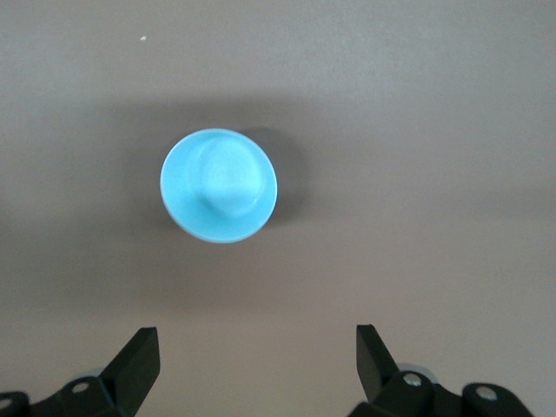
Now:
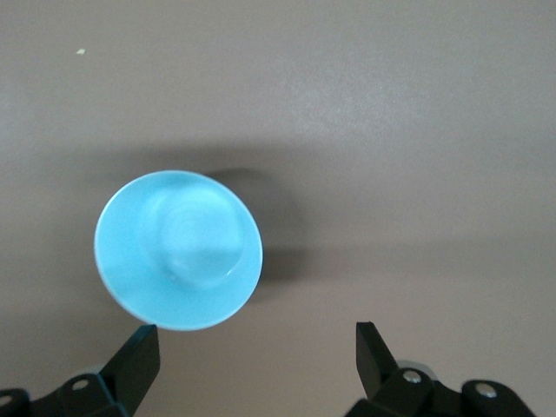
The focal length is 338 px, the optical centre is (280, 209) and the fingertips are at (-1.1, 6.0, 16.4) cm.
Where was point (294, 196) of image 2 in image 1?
[302, 145]
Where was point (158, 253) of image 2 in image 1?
[200, 189]
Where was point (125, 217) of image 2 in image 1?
[178, 163]
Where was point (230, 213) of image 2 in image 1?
[253, 160]
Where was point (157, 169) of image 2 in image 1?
[199, 128]
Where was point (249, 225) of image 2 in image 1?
[267, 168]
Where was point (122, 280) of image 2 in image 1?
[177, 206]
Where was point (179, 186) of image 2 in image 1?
[215, 140]
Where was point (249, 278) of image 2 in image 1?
[266, 208]
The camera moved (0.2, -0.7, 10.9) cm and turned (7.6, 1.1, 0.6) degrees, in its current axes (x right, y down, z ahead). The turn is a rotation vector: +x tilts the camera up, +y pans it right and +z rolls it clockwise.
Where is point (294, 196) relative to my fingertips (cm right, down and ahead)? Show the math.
Match in image 1: (302, 145)
Lens distortion: small
With the camera's turn undone = (302, 145) rotated by (-7.6, -1.1, -0.6) degrees = (295, 190)
Parallax in y = 190 − 196 = -6 px, too small to triangulate
Estimated depth ≈ 27.8 cm
Right of the camera = (x − centre x) × depth / focal length = (294 − 280) × 27.8 / 338 = 1.2 cm
Down from the camera = (y − centre y) × depth / focal length = (196 − 209) × 27.8 / 338 = -1.1 cm
From the fingertips = (right, down, depth) − fingertips = (1.2, -1.1, 27.8) − (-1.1, 6.0, 16.4) = (2.3, -7.1, 11.4) cm
Would the fingertips close on that exact spot? no
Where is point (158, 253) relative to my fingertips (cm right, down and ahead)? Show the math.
Match in image 1: (200, 189)
Lens distortion: small
With the camera's turn undone = (200, 189) rotated by (-7.6, -1.1, -0.6) degrees = (193, 235)
Parallax in x = 193 − 158 = 35 px
Pixels from centre = 193 − 280 = -87 px
Depth = (focal length × move right − pixels from centre × move ahead) / parallax = (338 × 0.2 − (-87) × 10.9) / 35 = (67.6 − (-948.3)) / 35 = 1015.9 / 35 = 29.0 cm
Right of the camera = (x − centre x) × depth / focal length = (158 − 280) × 29.0 / 338 = -10.5 cm
Down from the camera = (y − centre y) × depth / focal length = (253 − 209) × 29.0 / 338 = 3.8 cm
From the fingertips = (right, down, depth) − fingertips = (-10.5, 3.8, 29.0) − (-1.1, 6.0, 16.4) = (-9.4, -2.2, 12.6) cm
Would the fingertips close on that exact spot? no
